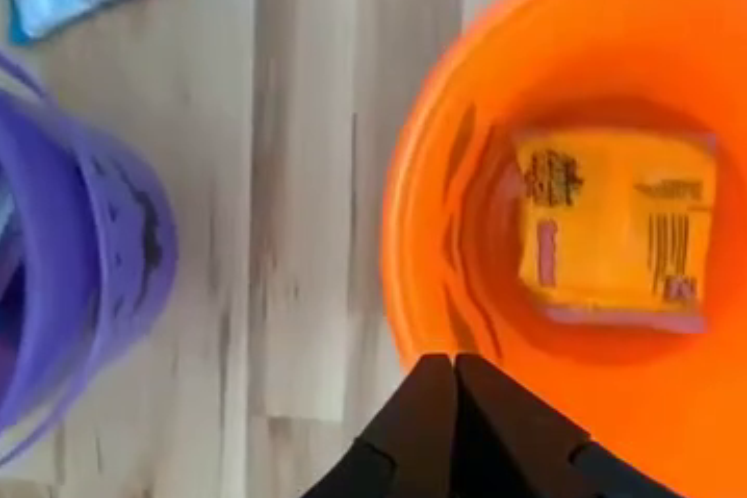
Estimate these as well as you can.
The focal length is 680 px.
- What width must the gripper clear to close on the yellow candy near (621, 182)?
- ~7.1 cm
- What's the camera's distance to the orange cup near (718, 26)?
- ~18.6 cm
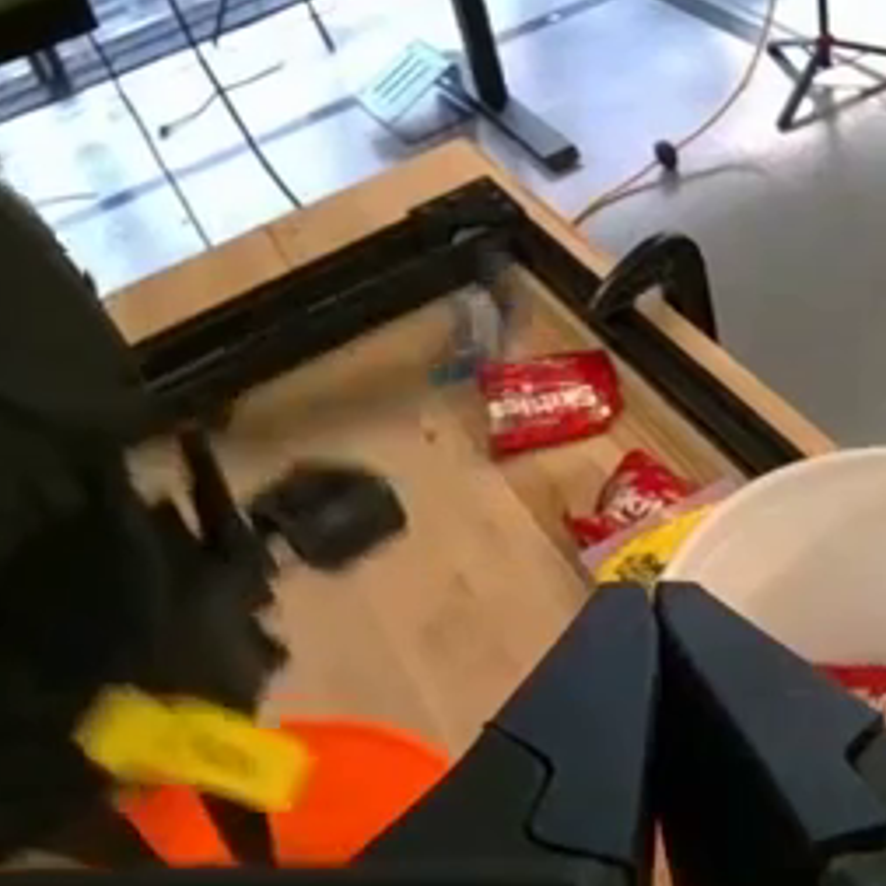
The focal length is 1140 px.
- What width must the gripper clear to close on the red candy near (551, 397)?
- ~7.0 cm
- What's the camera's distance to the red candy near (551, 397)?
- ~60.3 cm
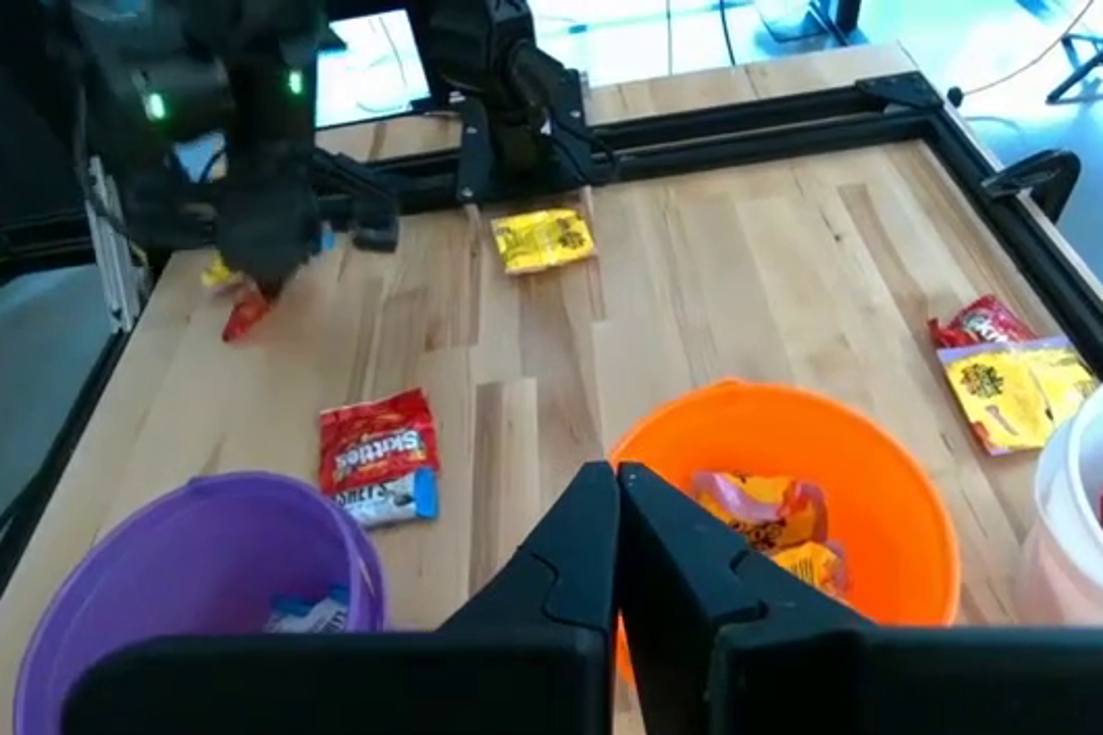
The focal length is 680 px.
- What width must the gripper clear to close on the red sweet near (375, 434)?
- ~8.0 cm
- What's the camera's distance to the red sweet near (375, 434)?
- ~46.8 cm
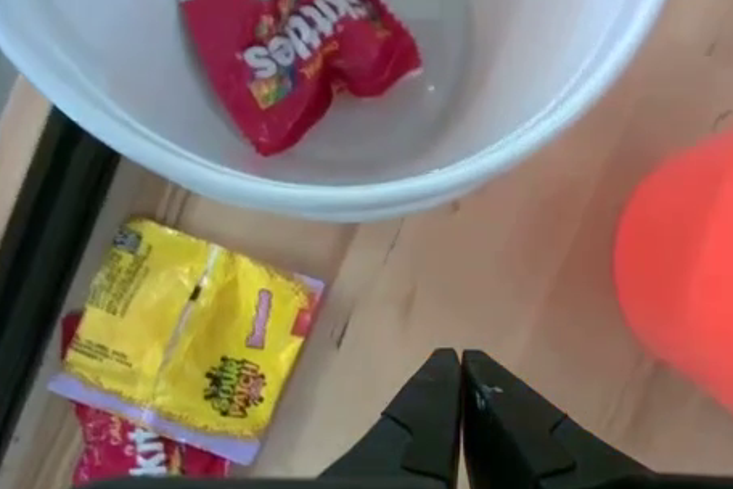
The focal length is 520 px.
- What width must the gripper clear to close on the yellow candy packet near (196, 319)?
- ~8.0 cm
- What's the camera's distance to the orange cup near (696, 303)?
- ~16.0 cm
